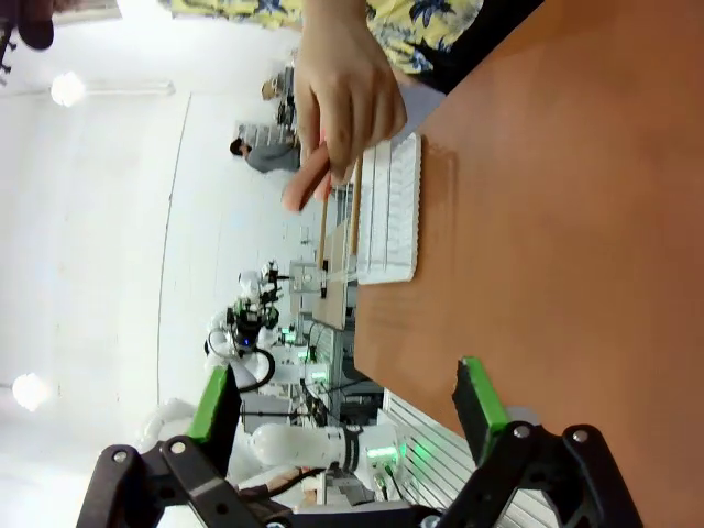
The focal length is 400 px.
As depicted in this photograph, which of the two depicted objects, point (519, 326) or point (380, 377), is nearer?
point (519, 326)

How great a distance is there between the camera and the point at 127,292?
17.281 feet

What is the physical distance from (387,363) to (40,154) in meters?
6.727

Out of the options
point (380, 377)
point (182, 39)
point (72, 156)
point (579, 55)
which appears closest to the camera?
point (579, 55)

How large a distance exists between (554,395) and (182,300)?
228.40 inches

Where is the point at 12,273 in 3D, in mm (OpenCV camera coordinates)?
(-5312, 29, 4575)

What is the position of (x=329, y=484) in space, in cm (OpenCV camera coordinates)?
(-12.9, 118.8, 200.1)

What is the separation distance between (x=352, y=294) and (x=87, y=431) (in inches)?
216.44

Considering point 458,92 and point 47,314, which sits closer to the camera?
point 458,92

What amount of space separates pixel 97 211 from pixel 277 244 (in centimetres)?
291.1

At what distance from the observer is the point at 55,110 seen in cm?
483.5

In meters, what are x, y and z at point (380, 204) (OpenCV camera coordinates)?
(0.074, -0.182, 1.063)

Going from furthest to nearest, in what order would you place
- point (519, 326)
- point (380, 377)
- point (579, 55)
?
point (380, 377), point (519, 326), point (579, 55)

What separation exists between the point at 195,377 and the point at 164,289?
4.493 ft

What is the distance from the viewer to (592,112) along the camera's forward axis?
34.2cm

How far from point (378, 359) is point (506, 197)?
0.591 metres

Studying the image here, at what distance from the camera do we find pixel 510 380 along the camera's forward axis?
461mm

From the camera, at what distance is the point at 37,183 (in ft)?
15.708

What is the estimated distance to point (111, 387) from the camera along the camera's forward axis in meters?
5.062

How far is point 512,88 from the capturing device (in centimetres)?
49.0

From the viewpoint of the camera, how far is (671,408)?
232 mm

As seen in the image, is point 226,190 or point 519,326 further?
point 226,190

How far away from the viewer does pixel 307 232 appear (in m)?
6.002
